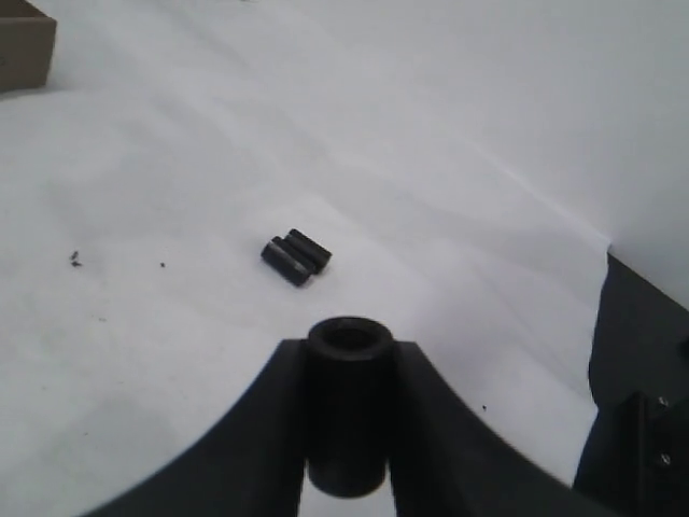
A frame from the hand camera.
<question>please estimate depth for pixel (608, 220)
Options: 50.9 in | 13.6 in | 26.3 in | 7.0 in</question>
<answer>26.3 in</answer>
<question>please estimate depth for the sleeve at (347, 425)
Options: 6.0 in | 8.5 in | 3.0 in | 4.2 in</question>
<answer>4.2 in</answer>
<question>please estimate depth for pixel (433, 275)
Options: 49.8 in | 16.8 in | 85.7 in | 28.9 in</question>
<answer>16.8 in</answer>
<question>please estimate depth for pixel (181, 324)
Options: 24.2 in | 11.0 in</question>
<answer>11.0 in</answer>
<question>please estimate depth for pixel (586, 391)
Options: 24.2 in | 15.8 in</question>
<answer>15.8 in</answer>
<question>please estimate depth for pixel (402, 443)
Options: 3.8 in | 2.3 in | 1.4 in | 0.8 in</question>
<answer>3.8 in</answer>
